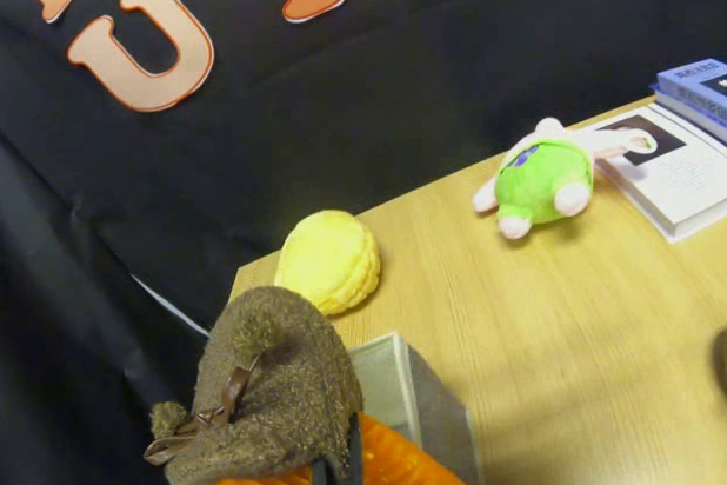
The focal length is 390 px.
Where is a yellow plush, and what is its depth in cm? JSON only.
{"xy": [328, 260], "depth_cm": 48.3}
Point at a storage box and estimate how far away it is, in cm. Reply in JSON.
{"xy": [421, 400], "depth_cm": 20.9}
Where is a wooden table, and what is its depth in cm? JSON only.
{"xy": [587, 384], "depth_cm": 28.4}
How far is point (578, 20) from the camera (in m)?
0.454
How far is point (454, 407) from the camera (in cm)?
29.1
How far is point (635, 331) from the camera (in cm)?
28.5
